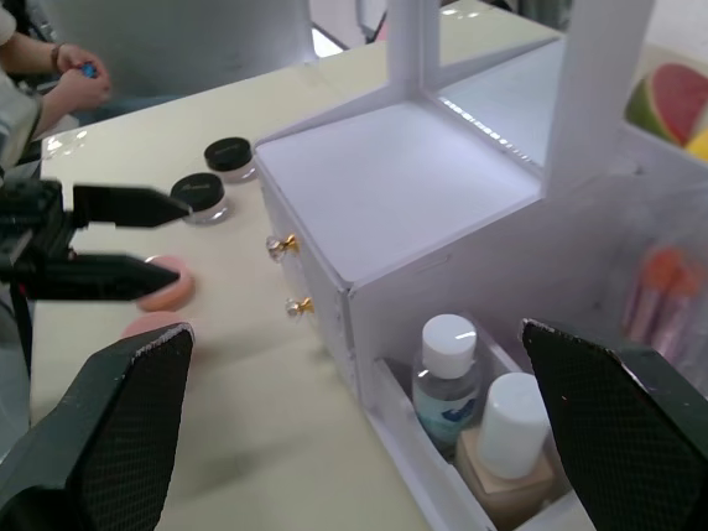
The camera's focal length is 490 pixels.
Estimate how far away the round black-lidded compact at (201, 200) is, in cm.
51.9
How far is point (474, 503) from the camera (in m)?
0.210
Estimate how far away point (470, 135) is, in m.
0.304
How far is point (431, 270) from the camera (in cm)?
24.3
